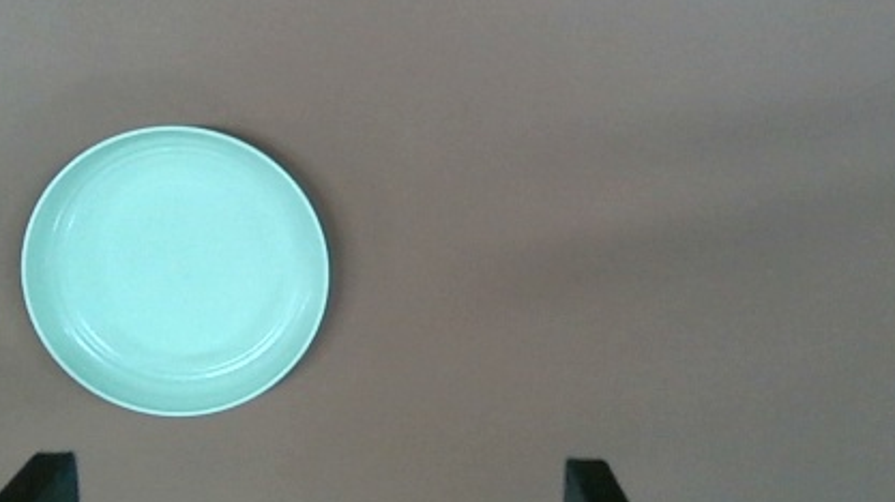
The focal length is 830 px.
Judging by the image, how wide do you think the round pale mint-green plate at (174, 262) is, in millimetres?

197 millimetres wide.

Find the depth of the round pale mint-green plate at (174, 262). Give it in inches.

It's about 22.2 inches away.

